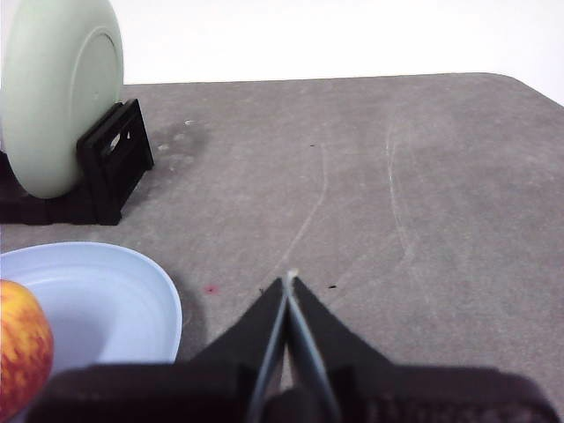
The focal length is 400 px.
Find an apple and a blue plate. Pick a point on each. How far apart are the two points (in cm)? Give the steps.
Apple: pixel (20, 339), depth ≈ 19.2 cm
Blue plate: pixel (105, 290), depth ≈ 28.7 cm
Gap in the image plane ≈ 0.6 cm
Depth gap = 28.7 - 19.2 = 9.5 cm
Distance = sqrt(gap in the image plane^2 + depth gap^2) = sqrt(0.6^2 + 9.5^2) = 9.5 cm
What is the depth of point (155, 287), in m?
0.271
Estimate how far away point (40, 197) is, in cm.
33.2
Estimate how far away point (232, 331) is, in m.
0.091
